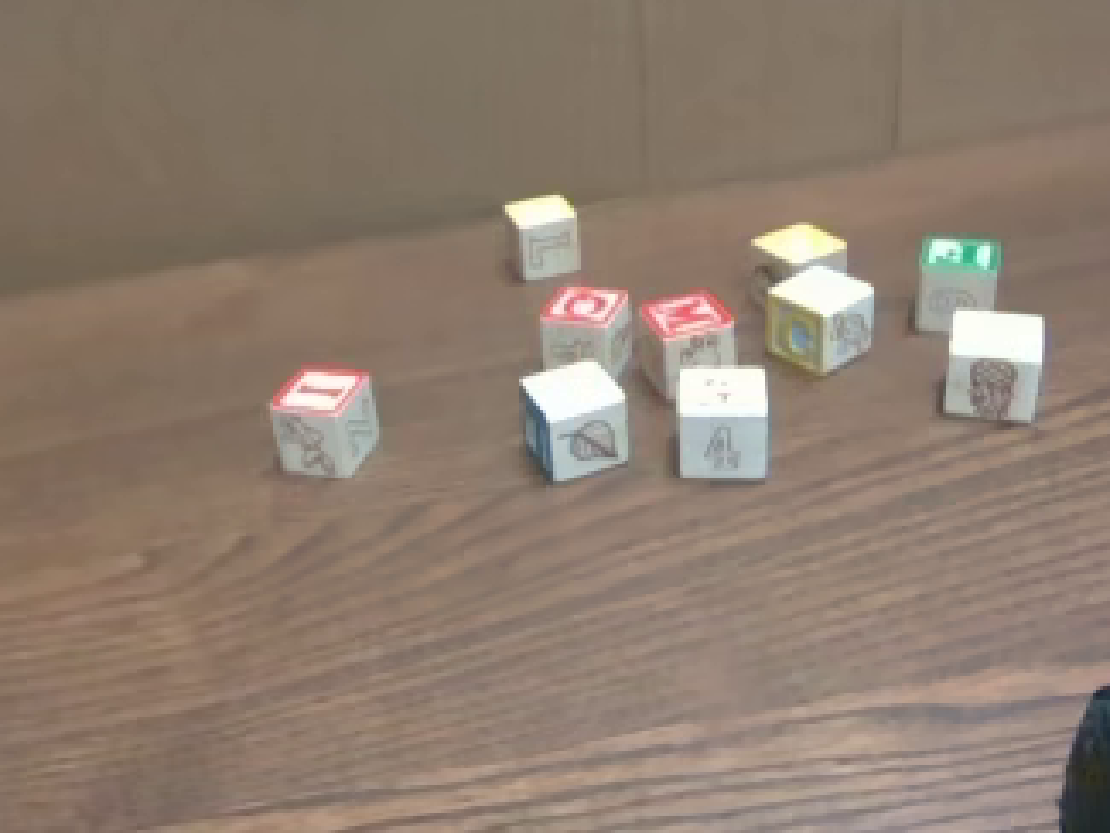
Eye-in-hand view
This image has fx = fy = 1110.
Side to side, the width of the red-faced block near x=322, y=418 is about 39 millimetres.
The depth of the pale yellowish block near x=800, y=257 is 472 millimetres.
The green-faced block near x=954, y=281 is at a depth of 450 millimetres.
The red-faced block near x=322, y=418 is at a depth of 410 millimetres.
